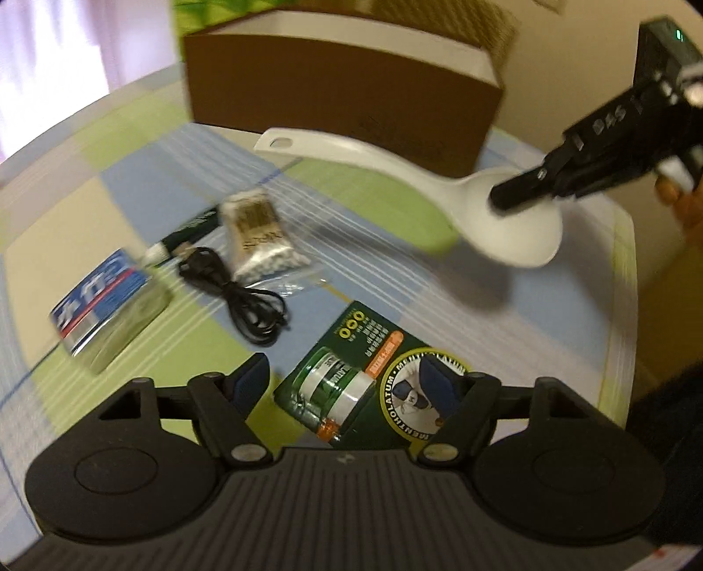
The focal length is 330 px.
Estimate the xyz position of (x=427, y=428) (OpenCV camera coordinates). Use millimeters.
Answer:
(46, 84, 166)

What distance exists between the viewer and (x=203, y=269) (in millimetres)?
206

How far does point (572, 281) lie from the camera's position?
0.835ft

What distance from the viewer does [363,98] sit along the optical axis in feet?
0.90

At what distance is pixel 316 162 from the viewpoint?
0.31 metres

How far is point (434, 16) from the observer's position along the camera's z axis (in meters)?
0.65

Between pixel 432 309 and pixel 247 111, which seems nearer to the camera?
pixel 432 309

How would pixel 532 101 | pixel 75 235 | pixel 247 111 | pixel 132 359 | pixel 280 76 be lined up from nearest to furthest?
pixel 132 359
pixel 75 235
pixel 280 76
pixel 247 111
pixel 532 101

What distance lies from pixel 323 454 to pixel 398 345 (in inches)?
5.68

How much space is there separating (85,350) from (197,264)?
0.320 feet

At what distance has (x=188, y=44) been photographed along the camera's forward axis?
0.26 metres

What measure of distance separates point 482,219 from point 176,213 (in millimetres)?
242

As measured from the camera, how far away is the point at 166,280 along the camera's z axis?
0.708 ft

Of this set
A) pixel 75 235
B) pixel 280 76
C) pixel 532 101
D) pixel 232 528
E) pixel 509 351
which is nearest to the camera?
pixel 232 528

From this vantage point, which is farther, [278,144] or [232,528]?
[278,144]

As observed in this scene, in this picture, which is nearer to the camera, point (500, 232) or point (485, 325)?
point (500, 232)

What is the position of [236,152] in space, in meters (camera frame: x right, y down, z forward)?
(-0.114, -0.133, 0.314)

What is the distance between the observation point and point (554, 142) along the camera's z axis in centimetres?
74.1

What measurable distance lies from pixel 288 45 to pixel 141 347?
0.926ft

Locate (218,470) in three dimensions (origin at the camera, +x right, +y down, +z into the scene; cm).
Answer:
(-2.6, 3.9, 5.4)

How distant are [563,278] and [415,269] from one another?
0.496 ft

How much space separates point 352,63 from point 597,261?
0.32m

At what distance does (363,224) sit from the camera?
267 millimetres
